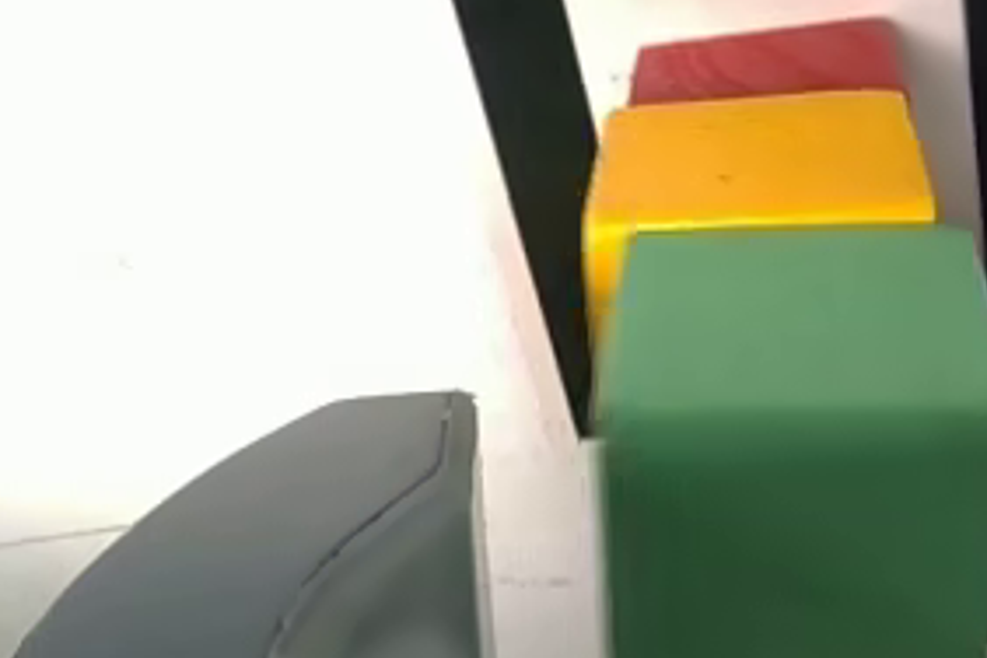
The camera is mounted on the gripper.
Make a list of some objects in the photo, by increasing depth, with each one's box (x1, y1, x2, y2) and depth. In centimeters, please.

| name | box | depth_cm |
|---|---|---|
| yellow block | [584, 91, 934, 343] | 16.7 |
| red block | [630, 18, 906, 105] | 20.7 |

